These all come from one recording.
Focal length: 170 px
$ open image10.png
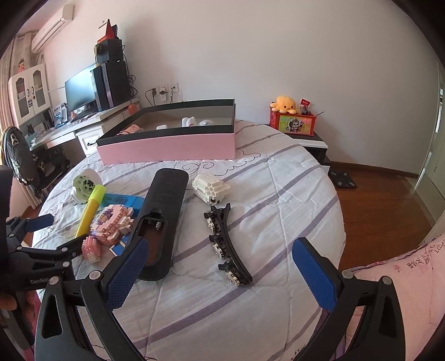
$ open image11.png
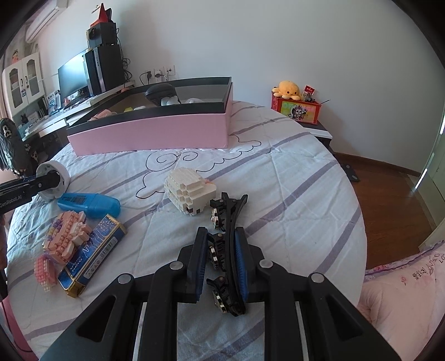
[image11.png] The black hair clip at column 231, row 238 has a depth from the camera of 11 cm.
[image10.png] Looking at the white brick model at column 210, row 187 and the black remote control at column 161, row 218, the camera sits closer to the black remote control.
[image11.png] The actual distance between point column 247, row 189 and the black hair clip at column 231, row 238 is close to 6 cm.
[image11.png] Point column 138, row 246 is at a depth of 12 cm.
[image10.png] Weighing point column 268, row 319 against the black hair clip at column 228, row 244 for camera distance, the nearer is point column 268, row 319.
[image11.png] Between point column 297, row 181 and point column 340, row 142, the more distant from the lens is point column 340, row 142.
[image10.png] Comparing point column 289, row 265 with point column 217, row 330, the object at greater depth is point column 289, row 265.
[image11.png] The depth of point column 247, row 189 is 15 cm.
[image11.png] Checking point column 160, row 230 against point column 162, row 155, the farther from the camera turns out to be point column 162, row 155.
